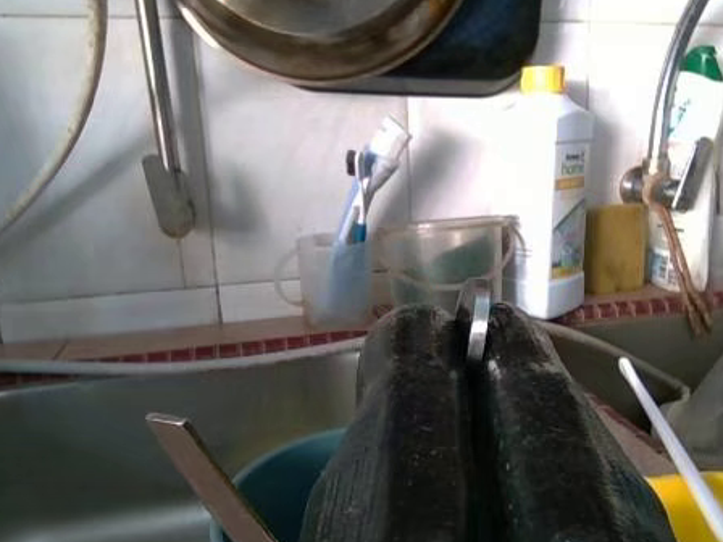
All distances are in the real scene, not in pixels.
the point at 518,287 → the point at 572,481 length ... 22 inches
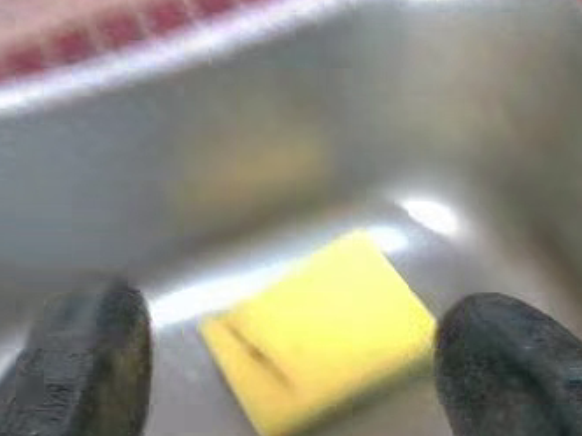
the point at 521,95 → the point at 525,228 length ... 3 inches
